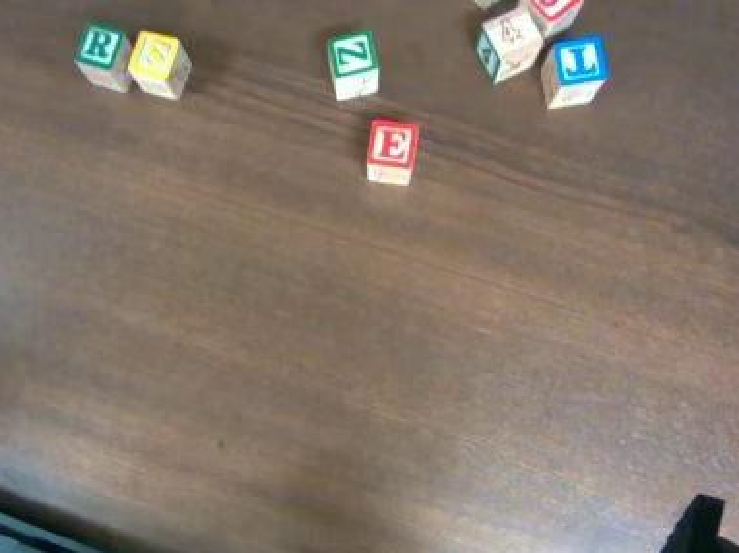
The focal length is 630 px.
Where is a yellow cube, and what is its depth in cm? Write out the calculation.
Pixel: (160, 68)
Edge pixels: (153, 94), (167, 35)
Span in the image = sqrt((167 - 153)^2 + (94 - 35)^2) = 61 px
Physical span: about 4.0 cm
Depth = focal length * physical span / span in the image = 630 * 4.0 / 61 = 41.3 cm
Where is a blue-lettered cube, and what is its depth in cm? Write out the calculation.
Pixel: (573, 68)
Edge pixels: (570, 39), (578, 103)
Span in the image = sqrt((578 - 570)^2 + (103 - 39)^2) = 64 px
Physical span: about 4.0 cm
Depth = focal length * physical span / span in the image = 630 * 4.0 / 64 = 39.4 cm
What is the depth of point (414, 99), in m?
0.446
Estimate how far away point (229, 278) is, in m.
0.446
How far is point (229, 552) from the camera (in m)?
0.425
